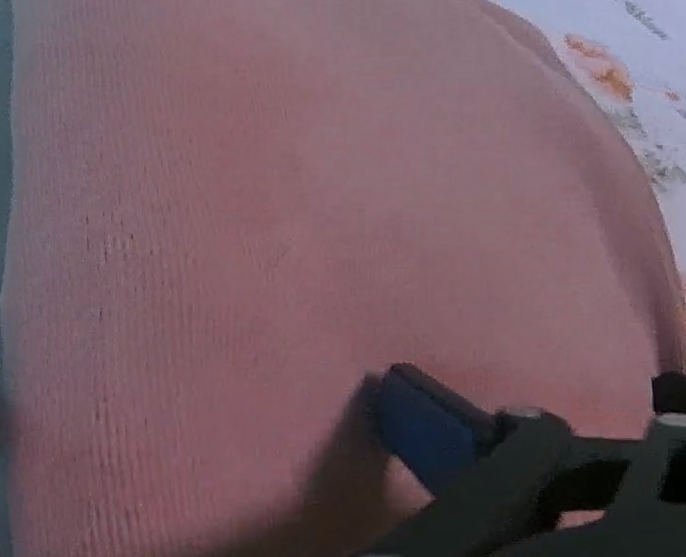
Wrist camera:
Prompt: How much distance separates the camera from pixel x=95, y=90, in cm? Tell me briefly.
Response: The range from the camera to pixel x=95, y=90 is 14.8 centimeters.

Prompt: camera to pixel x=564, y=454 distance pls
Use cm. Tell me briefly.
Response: In this image, the depth of pixel x=564, y=454 is roughly 9.3 centimeters.

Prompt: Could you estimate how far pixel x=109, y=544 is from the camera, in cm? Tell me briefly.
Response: The camera sees pixel x=109, y=544 at a depth of 11.0 centimeters.

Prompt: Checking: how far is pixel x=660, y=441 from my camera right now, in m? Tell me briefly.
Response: From where the picture was taken, pixel x=660, y=441 is about 0.092 meters away.

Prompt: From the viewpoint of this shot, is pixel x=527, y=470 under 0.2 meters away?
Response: Yep.

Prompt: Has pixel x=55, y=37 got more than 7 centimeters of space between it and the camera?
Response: Yep.

